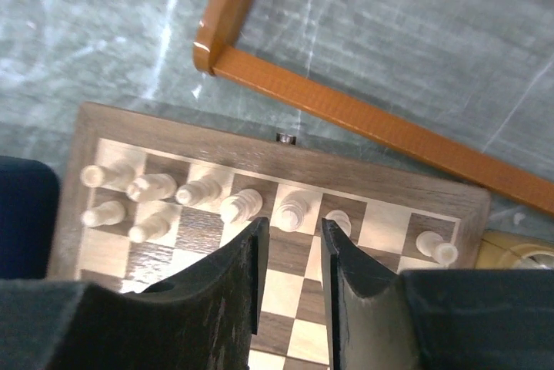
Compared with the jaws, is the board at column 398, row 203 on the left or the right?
right

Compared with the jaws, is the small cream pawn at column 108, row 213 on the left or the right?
left

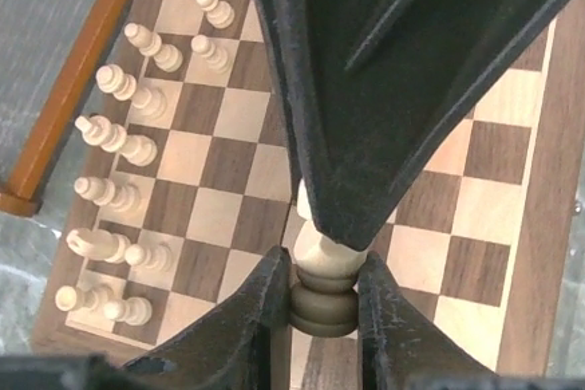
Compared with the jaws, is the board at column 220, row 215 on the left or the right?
left

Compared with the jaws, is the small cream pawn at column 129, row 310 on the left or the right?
left

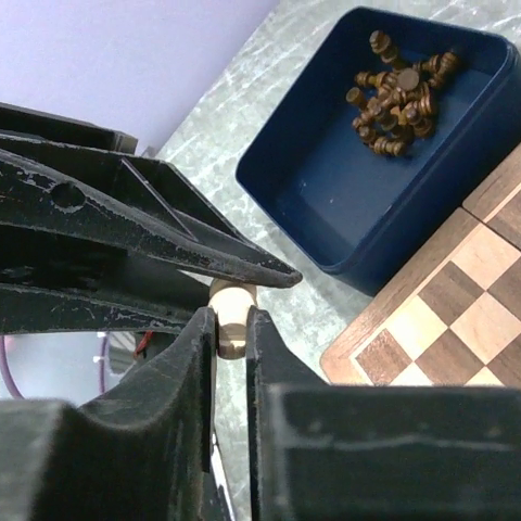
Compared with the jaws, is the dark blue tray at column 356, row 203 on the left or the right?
right

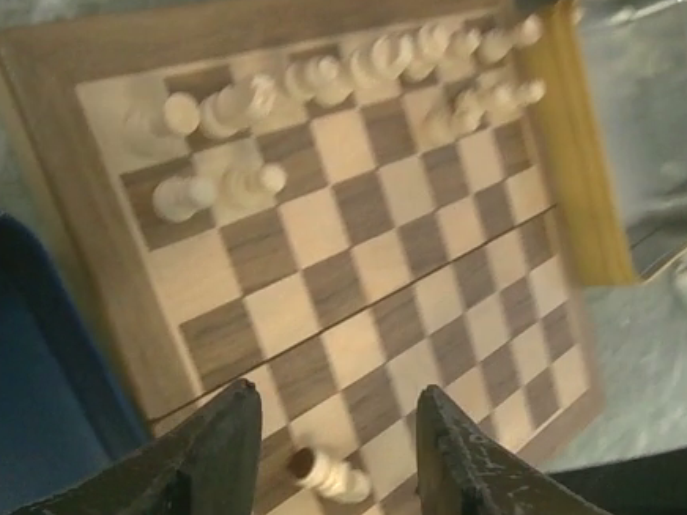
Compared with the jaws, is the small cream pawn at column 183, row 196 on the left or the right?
left

